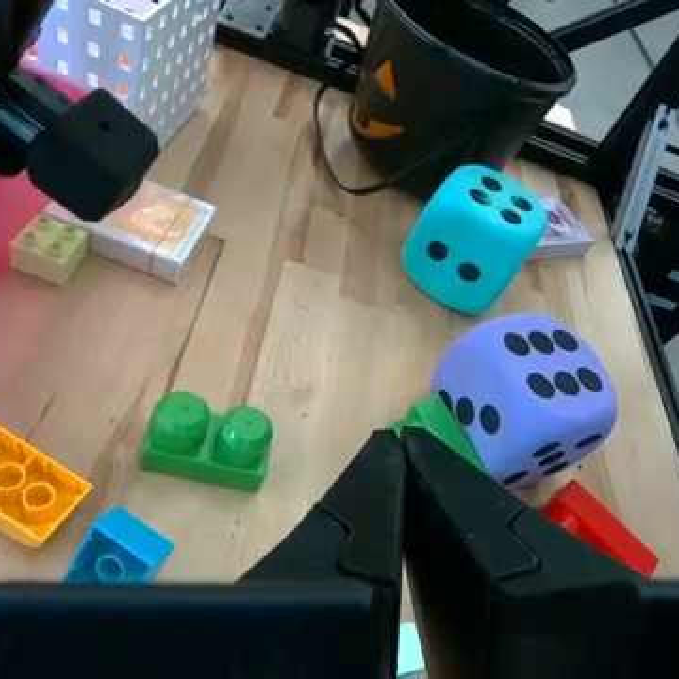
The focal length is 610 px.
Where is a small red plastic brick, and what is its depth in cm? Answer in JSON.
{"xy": [572, 510], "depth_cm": 34.6}
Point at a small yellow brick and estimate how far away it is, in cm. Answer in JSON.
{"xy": [48, 248], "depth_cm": 36.0}
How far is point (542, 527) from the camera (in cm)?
6.9
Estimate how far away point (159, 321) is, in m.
0.372
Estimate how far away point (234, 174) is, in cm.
48.7
